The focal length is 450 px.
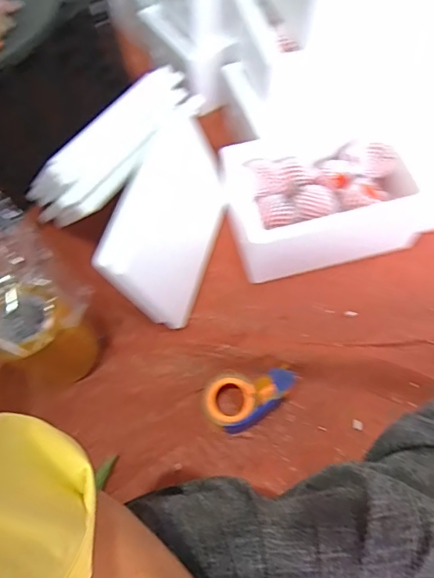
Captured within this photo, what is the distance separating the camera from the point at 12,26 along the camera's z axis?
31.64 inches

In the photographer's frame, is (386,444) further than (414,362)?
No

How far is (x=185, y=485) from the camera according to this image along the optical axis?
504mm

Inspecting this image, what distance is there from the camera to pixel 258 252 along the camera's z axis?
86.3cm

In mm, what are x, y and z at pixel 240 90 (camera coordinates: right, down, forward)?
(49, -407, 914)

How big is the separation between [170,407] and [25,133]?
624mm

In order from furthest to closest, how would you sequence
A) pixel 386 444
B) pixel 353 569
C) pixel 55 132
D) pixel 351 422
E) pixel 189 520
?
pixel 55 132, pixel 351 422, pixel 386 444, pixel 189 520, pixel 353 569

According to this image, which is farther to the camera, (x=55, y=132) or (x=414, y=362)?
(x=55, y=132)

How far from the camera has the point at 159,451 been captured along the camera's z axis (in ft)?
2.452

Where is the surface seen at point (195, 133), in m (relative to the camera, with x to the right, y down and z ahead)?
(-0.042, -0.301, 0.865)

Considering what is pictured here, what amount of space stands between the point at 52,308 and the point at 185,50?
685mm

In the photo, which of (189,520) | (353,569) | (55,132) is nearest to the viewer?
(353,569)

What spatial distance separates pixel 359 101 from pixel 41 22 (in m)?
0.611

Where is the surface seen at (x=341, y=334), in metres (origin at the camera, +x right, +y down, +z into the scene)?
(0.234, 0.086, 0.834)

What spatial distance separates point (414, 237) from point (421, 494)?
2.031ft

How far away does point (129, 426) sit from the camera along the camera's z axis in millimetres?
770

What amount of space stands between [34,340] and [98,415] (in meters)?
0.197

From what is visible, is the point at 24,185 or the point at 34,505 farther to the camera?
the point at 24,185

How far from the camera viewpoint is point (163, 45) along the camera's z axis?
3.502 ft

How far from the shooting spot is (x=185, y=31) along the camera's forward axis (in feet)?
3.194

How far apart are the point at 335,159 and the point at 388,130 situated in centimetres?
11.1

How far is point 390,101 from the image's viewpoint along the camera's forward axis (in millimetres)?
792

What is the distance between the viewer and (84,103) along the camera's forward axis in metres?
0.999
